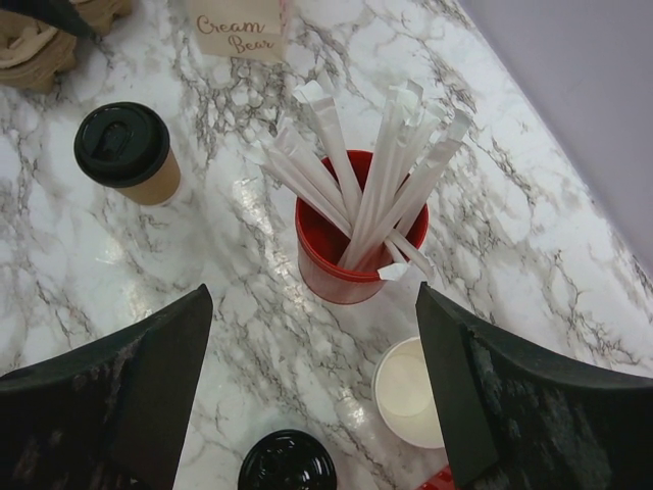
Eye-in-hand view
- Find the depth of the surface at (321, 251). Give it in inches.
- 15.9 in.
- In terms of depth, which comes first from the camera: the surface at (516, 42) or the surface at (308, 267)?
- The surface at (308, 267).
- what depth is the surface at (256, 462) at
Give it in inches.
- 14.6 in.
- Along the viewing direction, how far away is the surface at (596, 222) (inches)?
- 19.4 in.
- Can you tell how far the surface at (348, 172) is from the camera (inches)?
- 12.7 in.
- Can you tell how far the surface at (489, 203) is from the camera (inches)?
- 19.3 in.
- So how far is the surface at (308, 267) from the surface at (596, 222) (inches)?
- 14.6 in.
